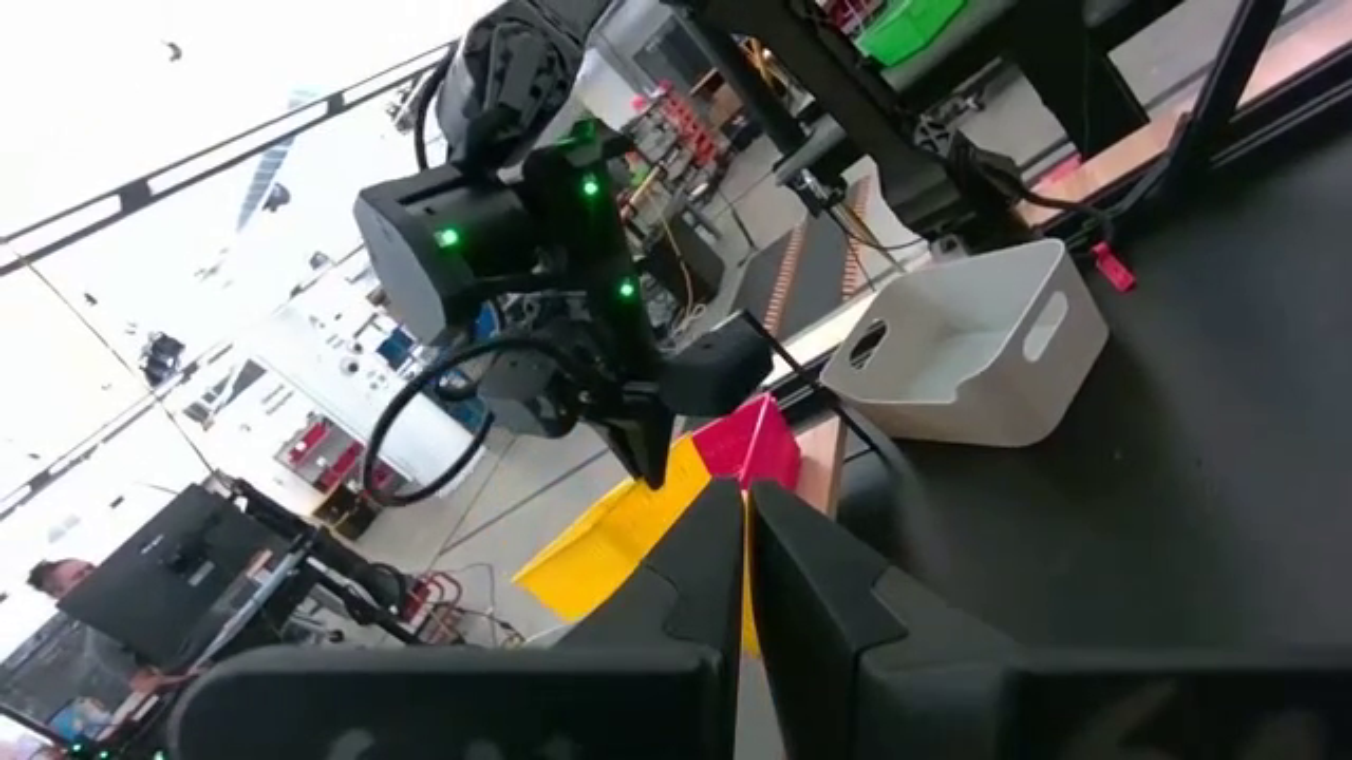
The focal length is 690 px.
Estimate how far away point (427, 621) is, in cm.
364.0
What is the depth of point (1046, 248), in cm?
50.8
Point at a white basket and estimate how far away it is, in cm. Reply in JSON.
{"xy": [1025, 328], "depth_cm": 46.1}
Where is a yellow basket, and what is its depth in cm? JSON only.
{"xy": [584, 566], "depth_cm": 44.4}
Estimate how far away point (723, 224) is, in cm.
502.4
